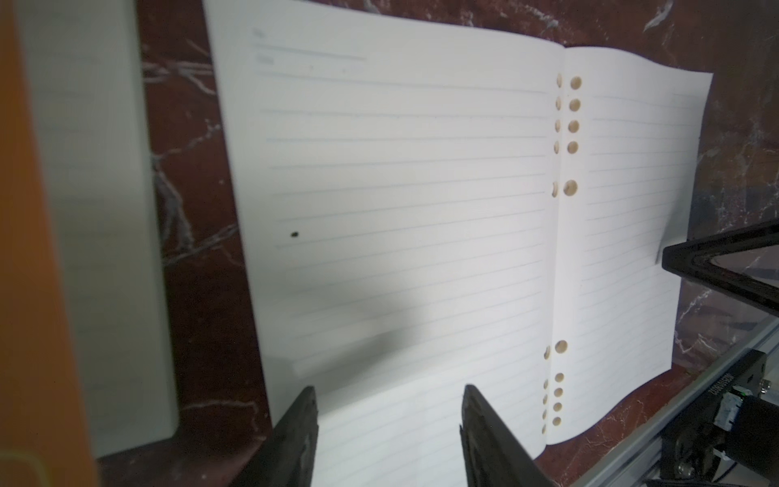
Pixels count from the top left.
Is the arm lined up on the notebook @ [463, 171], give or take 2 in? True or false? False.
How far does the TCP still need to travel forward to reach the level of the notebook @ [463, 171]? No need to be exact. Around 2 in.
